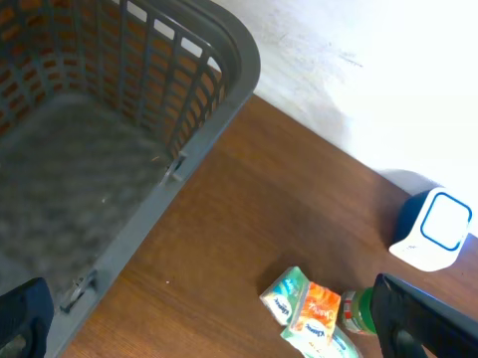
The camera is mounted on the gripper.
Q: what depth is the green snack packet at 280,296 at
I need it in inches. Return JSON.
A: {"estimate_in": 18.6}
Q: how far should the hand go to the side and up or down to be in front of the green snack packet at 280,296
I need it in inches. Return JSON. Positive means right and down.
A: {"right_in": 3.8, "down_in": 11.4}
